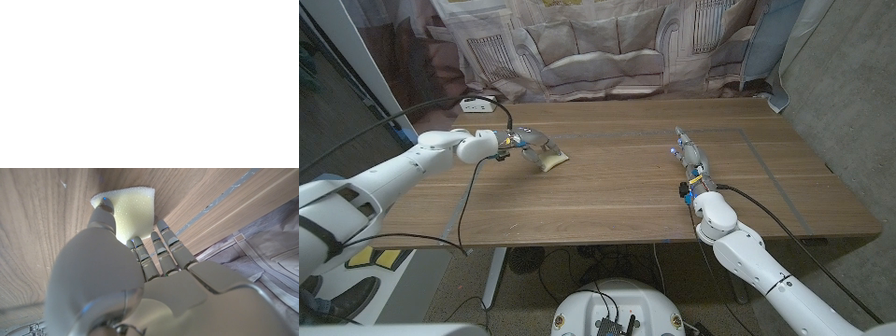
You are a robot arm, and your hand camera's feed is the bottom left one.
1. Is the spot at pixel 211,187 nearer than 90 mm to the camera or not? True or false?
false
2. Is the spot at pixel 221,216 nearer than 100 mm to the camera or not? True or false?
false
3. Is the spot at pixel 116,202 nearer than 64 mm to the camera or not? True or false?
false
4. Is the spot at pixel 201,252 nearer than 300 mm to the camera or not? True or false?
false
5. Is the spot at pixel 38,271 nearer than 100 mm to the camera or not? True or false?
false
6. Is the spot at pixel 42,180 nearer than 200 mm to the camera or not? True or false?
true
